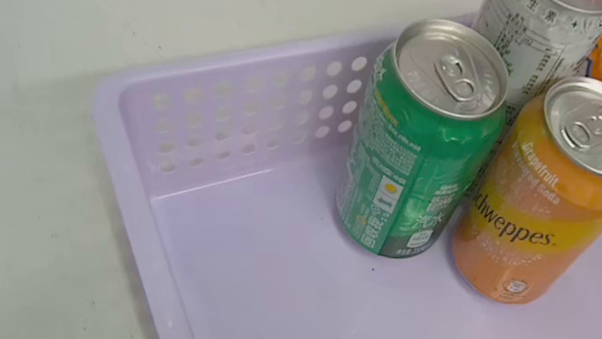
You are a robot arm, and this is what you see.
Input: How broad is the outer green can at 430,124 (cm)? Format: JSON
Output: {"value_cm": 6.1}
Input: Let me know the length of the outer green can at 430,124. In cm, please. Format: JSON
Output: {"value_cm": 12.1}
